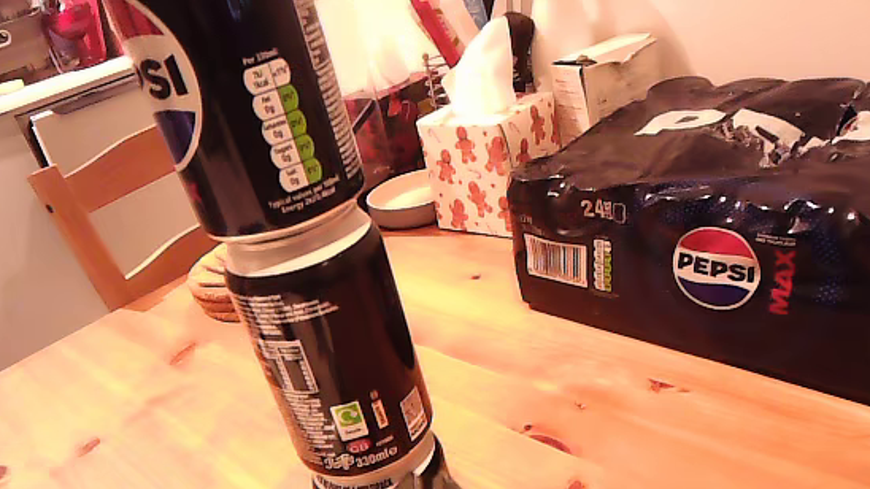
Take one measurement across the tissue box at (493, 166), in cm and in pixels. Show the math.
True span ~ 11.9 cm
Endpoints: (487, 121), (504, 236)
Apparent span = sqrt((504 - 487)**2 + (236 - 121)**2) = 116 px
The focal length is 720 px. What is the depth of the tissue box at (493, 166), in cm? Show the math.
Depth = focal length * true span / apparent span = 720 * 11.9 / 116 = 73.9 cm
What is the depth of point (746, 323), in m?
0.46
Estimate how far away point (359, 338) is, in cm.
26.8
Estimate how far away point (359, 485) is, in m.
0.30
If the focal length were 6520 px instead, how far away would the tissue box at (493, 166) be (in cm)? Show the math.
Depth = focal length * true span / apparent span = 6520 * 11.9 / 116 = 668.9 cm
